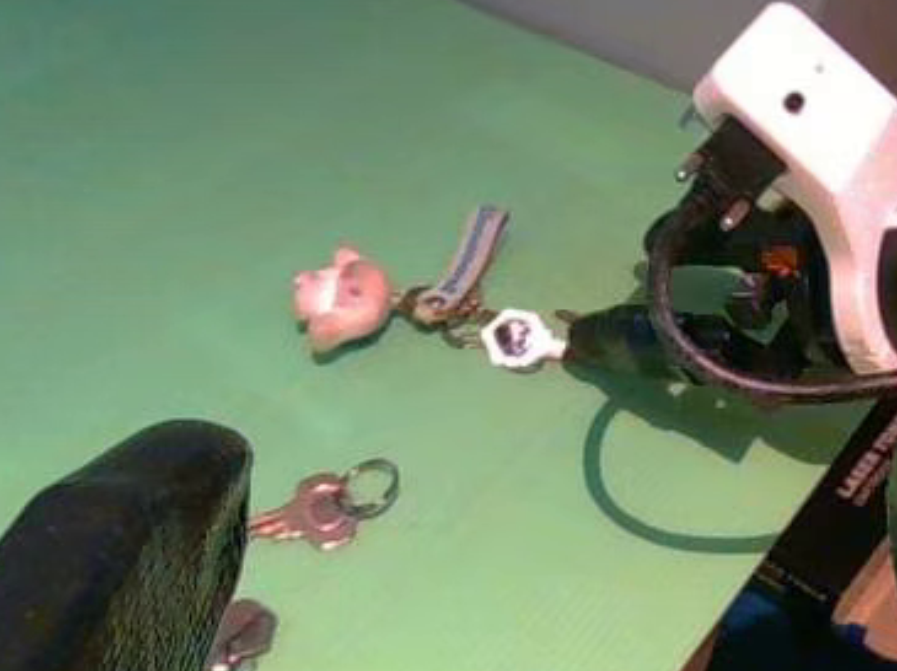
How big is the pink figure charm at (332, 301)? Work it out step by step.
Physical span: about 3.7 cm
Opposite edges: (298, 317), (387, 277)
Span in pixels = sqrt((387 - 298)^2 + (317 - 277)^2) = 98 px
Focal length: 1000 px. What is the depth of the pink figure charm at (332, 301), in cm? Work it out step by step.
Distance from the camera = focal length * physical span / span in pixels = 1000 * 3.7 / 98 = 37.8 cm
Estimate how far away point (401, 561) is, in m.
0.32
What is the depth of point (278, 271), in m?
0.41
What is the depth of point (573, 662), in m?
0.30
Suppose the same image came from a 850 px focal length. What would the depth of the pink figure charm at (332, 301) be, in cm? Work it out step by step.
Distance from the camera = focal length * physical span / span in pixels = 850 * 3.7 / 98 = 32.1 cm
